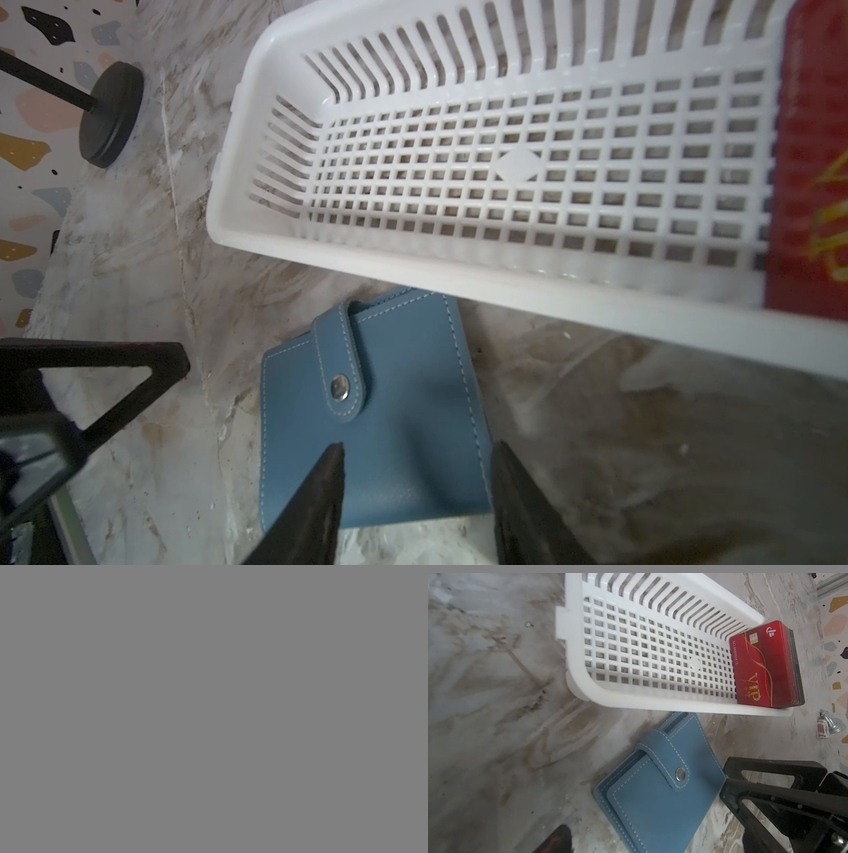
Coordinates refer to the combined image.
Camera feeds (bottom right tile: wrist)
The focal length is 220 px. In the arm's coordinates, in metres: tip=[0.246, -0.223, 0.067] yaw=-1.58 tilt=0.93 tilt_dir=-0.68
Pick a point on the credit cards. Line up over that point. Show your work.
Credit cards: pixel (764, 663)
Where the gripper would land: (595, 815)
Offset right in the image ≈ 0.170 m
Offset up in the image ≈ 0.130 m
Image right, in the arm's axes = (cos(yaw), sin(yaw)) = (cos(-1.58), sin(-1.58)) = (-0.009, -1.000)
Image up, in the arm's axes = (-sin(yaw), cos(yaw)) = (1.000, -0.009)
Move = offset right × image right + offset up × image up = 0.170 × (-0.009, -1.000) + 0.130 × (1.000, -0.009) = (0.128, -0.171) m
Goal = tip + move = (0.246, -0.223) + (0.128, -0.171) = (0.374, -0.394) m
Distance to move = √(0.128² + (-0.171)²) = 0.214 m
Lined up before moving (within 0.02 m)? 0.214 ≥ 0.02, so no
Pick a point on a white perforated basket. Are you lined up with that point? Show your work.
White perforated basket: pixel (653, 644)
Where the gripper would land: (595, 815)
Offset right in the image ≈ 0.041 m
Offset up in the image ≈ 0.121 m
Image right, in the arm's axes = (cos(yaw), sin(yaw)) = (cos(-1.58), sin(-1.58)) = (-0.009, -1.000)
Image up, in the arm's axes = (-sin(yaw), cos(yaw)) = (1.000, -0.009)
Move = offset right × image right + offset up × image up = 0.041 × (-0.009, -1.000) + 0.121 × (1.000, -0.009) = (0.121, -0.042) m
Goal = tip + move = (0.246, -0.223) + (0.121, -0.042) = (0.367, -0.265) m
Distance to move = √(0.121² + (-0.042)²) = 0.128 m
Lined up (within 0.02 m)? 0.128 ≥ 0.02, so no
